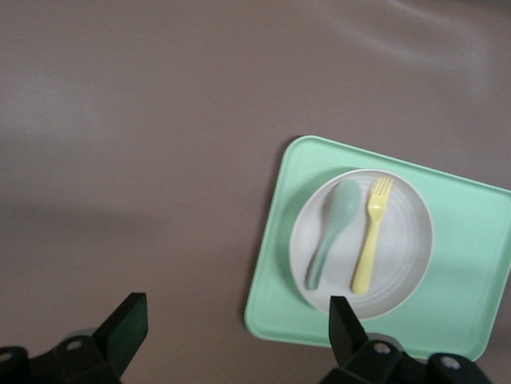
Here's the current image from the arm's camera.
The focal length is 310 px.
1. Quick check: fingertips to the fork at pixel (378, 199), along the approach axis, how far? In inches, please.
9.3 inches.
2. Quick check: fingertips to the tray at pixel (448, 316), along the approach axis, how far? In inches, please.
11.1 inches.
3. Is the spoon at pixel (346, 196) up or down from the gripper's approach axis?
Up.
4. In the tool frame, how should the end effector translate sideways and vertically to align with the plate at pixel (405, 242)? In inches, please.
Right by 8.2 inches, down by 0.9 inches.
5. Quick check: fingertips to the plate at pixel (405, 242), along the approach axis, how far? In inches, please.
9.9 inches.
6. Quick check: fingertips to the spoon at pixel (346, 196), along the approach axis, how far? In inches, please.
8.9 inches.
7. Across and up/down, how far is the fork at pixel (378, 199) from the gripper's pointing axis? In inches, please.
Right by 6.5 inches, up by 1.4 inches.
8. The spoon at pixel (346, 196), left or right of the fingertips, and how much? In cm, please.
Right by 12.0 centimeters.
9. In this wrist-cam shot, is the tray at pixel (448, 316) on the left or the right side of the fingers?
Right.
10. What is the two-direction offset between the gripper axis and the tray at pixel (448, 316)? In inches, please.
Right by 11.5 inches, down by 5.6 inches.
